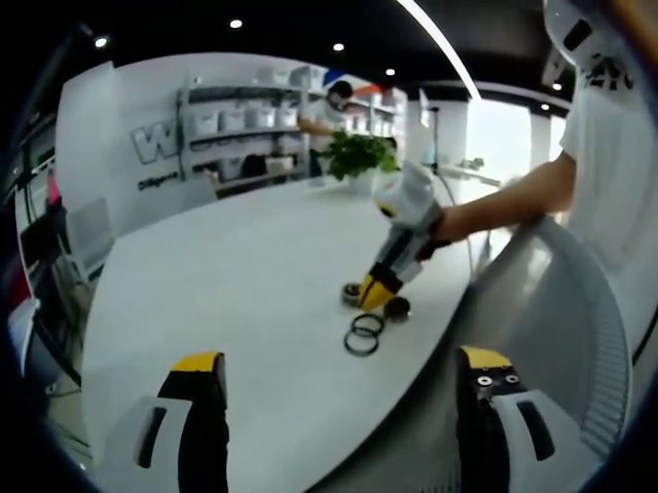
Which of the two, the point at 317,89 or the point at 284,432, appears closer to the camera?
the point at 284,432

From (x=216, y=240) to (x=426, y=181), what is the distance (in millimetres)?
573

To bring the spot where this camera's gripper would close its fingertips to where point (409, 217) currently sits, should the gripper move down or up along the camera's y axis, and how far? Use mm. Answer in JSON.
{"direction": "up", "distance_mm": 101}

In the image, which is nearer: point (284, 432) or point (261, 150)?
point (284, 432)

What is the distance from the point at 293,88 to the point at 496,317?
2794mm

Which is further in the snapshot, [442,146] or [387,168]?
[442,146]

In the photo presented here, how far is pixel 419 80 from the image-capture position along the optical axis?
11.011 feet

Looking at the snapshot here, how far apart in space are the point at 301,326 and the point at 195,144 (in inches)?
104.50

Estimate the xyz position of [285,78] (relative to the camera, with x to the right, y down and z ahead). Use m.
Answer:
(-0.604, -2.046, 1.917)

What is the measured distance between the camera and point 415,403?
0.19 metres

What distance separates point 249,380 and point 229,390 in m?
0.03

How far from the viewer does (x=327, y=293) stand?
36.2cm

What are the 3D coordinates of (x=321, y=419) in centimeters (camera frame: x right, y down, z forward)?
(-1.6, 16.9, 17.3)

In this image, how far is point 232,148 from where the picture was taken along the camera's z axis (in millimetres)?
2351

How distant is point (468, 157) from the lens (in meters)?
4.04

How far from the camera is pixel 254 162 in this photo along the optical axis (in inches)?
84.86

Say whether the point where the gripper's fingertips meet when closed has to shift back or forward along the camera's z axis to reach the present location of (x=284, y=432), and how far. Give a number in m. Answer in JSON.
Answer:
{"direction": "forward", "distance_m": 0.041}

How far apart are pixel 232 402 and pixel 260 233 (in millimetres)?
491

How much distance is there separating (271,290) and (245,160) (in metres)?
2.25

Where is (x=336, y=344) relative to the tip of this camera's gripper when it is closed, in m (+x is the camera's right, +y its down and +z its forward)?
(-0.003, 0.061, 0.150)

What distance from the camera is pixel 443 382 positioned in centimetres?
20.3

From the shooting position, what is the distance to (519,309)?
0.596 ft

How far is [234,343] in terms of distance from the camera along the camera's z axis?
0.26 m

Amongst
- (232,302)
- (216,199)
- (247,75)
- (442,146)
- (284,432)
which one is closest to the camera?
(284,432)

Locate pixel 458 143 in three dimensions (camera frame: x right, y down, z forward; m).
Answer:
(2.847, -2.568, 4.099)

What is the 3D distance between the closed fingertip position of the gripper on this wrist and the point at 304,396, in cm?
13.3

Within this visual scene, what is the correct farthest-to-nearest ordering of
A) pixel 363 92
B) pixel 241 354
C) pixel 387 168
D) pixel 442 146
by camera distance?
pixel 442 146 → pixel 363 92 → pixel 387 168 → pixel 241 354
